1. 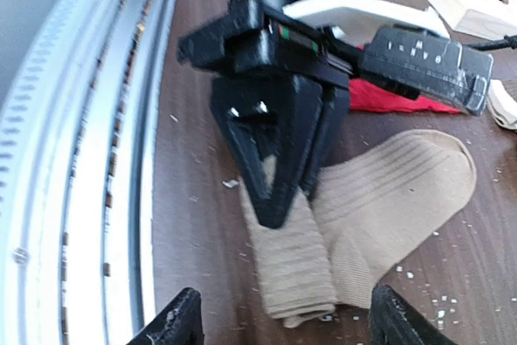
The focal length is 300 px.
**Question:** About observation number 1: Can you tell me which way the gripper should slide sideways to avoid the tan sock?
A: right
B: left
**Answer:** B

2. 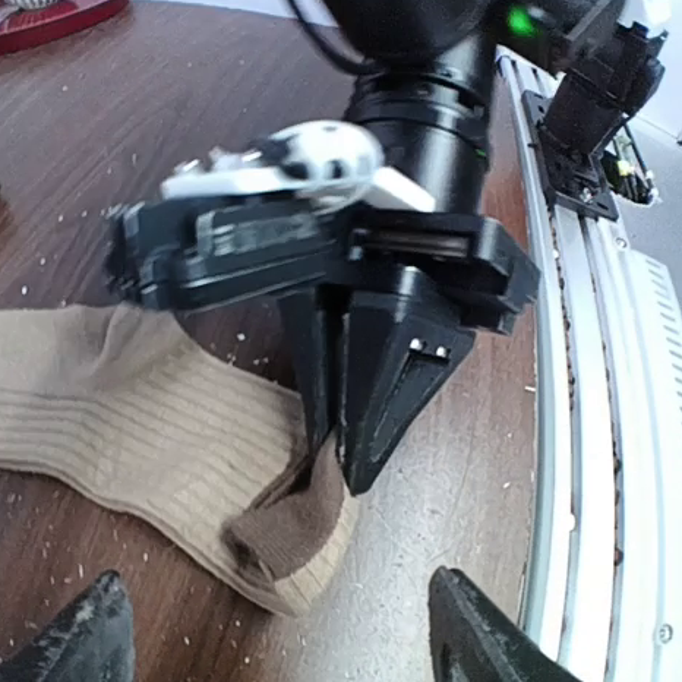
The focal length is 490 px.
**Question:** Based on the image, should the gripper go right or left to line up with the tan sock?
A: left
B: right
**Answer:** A

